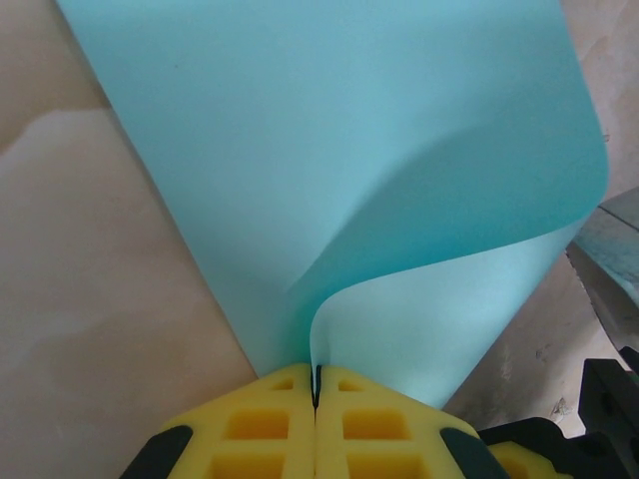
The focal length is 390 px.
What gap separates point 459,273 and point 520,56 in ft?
0.190

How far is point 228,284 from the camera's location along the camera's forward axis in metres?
0.078

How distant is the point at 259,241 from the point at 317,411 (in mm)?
33

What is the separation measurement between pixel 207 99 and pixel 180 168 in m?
0.013

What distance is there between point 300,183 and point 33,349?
0.180 feet

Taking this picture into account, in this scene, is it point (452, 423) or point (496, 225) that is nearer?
point (452, 423)

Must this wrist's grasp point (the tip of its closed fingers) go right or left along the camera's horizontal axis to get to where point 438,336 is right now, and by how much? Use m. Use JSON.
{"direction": "right", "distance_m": 0.031}

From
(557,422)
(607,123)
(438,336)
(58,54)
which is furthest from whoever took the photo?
(557,422)

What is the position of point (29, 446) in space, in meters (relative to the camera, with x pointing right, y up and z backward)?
(-0.050, -0.036, -0.068)

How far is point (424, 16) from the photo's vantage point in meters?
0.083

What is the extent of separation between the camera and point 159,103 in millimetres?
64

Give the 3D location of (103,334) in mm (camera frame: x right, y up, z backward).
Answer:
(-37, -16, -70)

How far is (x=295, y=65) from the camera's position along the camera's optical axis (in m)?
0.072

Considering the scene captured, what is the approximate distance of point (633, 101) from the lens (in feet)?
0.448

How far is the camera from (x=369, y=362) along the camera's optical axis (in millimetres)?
94

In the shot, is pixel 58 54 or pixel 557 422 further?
pixel 557 422

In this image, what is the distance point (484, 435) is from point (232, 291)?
90mm

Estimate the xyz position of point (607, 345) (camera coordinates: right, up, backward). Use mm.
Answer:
(133, -46, -175)

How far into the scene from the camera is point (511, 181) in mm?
106

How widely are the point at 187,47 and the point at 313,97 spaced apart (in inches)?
0.95

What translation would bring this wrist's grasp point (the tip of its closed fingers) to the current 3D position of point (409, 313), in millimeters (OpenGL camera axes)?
(23, 17, -1)

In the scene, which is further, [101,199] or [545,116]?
[545,116]

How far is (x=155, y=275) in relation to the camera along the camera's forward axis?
72 millimetres

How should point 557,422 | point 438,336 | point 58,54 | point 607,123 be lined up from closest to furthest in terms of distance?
1. point 58,54
2. point 438,336
3. point 607,123
4. point 557,422

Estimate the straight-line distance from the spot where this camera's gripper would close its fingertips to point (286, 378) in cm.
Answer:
1.4

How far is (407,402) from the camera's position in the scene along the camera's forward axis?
0.236 ft

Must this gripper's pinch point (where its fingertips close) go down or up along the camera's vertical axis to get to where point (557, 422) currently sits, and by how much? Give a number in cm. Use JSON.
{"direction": "down", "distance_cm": 4.4}
